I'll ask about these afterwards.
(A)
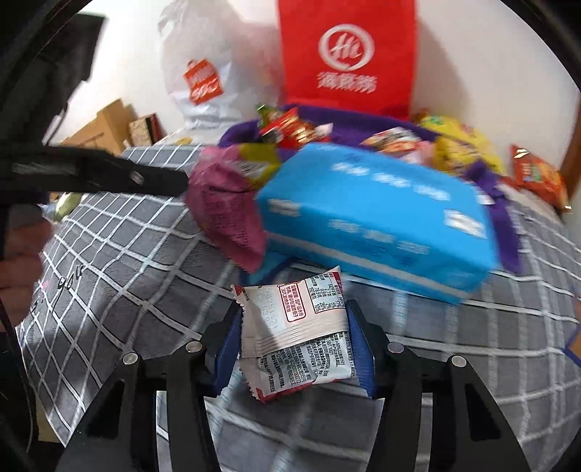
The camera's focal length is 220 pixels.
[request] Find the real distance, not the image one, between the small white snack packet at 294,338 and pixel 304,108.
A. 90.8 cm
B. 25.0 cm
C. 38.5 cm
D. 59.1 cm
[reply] C. 38.5 cm
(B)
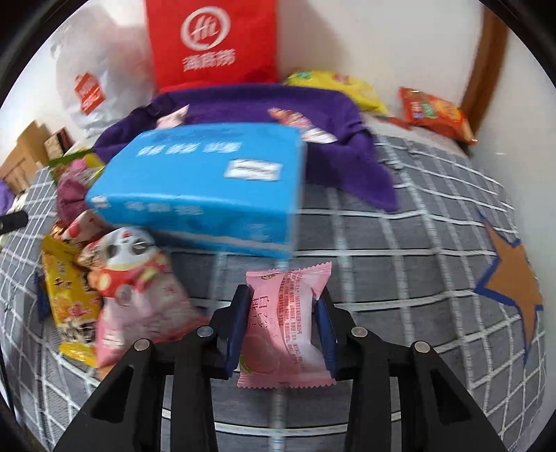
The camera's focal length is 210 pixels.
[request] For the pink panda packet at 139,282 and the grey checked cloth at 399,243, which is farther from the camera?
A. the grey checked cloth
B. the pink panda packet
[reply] A. the grey checked cloth
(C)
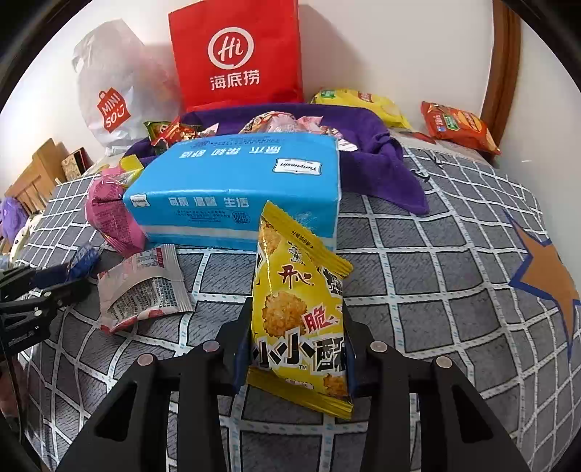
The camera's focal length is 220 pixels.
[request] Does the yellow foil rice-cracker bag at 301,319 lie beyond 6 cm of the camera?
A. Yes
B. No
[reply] A. Yes
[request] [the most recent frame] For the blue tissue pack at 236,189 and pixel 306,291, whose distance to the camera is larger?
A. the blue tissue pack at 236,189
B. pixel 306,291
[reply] A. the blue tissue pack at 236,189
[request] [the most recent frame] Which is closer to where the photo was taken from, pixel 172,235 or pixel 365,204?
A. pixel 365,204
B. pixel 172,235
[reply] B. pixel 172,235
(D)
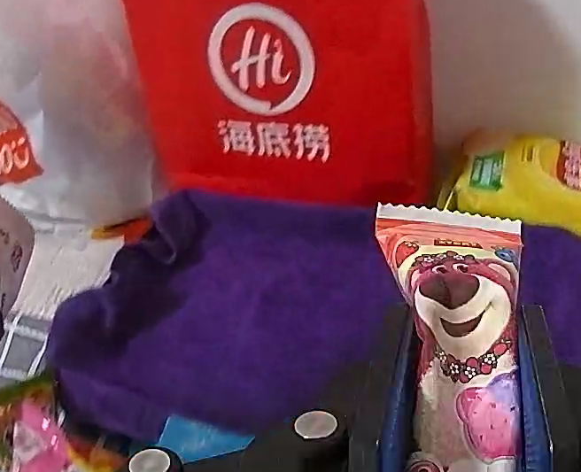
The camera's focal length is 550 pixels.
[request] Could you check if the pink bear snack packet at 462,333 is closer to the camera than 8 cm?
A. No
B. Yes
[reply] A. No
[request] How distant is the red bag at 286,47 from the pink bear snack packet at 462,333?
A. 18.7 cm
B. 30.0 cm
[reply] B. 30.0 cm
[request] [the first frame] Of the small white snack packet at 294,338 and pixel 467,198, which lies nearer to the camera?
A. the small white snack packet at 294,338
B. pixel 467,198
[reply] A. the small white snack packet at 294,338
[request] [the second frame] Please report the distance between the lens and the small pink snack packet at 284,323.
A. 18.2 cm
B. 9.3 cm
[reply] B. 9.3 cm
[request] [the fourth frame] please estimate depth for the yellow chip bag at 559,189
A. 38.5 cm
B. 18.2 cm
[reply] A. 38.5 cm
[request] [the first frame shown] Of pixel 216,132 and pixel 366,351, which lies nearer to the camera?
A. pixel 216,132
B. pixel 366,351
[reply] B. pixel 366,351
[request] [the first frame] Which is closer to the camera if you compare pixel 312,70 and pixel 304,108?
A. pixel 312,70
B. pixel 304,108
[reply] A. pixel 312,70
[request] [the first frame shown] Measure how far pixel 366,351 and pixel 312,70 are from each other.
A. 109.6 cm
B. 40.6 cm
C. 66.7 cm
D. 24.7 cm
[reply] B. 40.6 cm
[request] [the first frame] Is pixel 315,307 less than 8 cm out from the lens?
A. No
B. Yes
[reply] A. No
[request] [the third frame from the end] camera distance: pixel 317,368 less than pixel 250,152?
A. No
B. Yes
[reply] B. Yes
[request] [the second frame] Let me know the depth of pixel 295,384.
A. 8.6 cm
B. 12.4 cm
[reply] A. 8.6 cm
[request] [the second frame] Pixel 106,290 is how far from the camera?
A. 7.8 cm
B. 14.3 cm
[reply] A. 7.8 cm
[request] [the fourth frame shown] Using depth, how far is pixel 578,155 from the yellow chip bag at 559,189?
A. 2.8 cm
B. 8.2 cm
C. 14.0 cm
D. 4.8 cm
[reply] D. 4.8 cm
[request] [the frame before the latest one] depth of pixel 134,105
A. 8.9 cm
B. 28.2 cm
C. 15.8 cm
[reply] B. 28.2 cm
